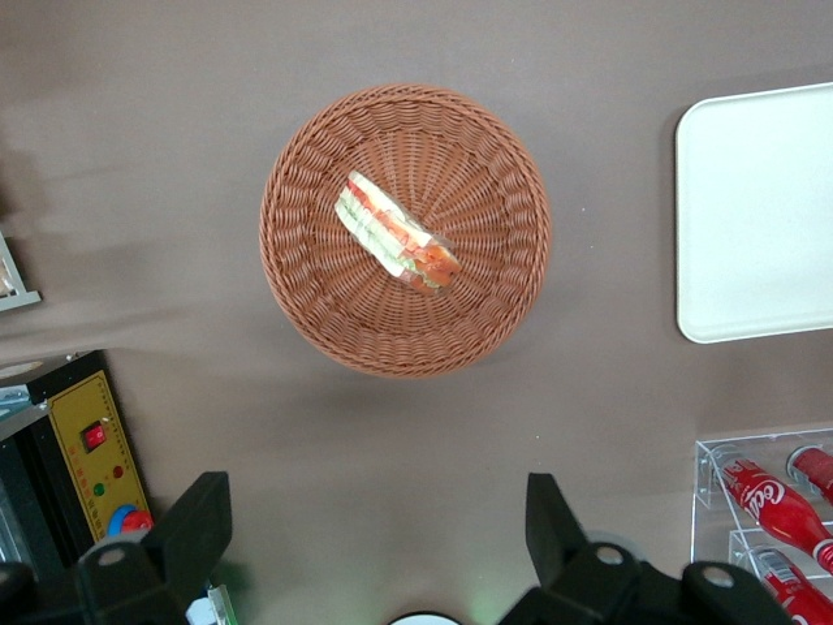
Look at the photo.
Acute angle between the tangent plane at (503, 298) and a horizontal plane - 50 degrees
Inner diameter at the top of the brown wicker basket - 11 inches
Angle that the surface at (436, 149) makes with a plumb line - 87 degrees
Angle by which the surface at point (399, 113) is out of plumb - 28 degrees
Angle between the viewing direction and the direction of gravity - 13 degrees
